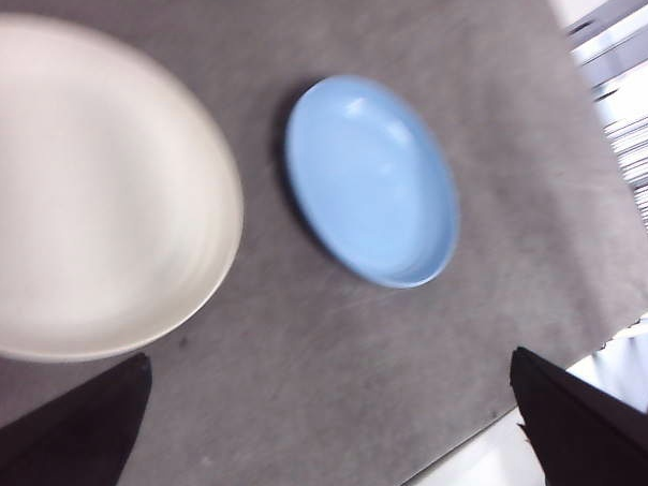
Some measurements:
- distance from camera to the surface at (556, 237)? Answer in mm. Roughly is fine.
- 663 millimetres.
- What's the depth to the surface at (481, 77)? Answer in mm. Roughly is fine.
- It's 664 millimetres away.
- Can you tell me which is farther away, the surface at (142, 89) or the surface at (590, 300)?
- The surface at (590, 300) is more distant.
